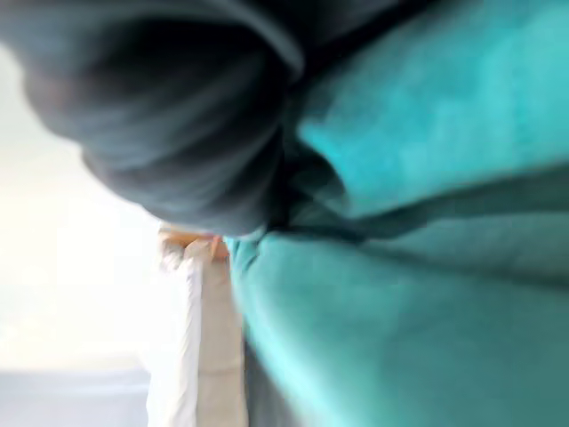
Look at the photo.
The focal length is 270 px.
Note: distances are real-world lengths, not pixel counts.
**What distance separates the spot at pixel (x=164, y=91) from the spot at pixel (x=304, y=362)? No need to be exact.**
9 centimetres

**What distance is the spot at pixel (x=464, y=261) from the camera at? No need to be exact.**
7 centimetres

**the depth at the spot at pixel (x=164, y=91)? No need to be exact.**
7 centimetres

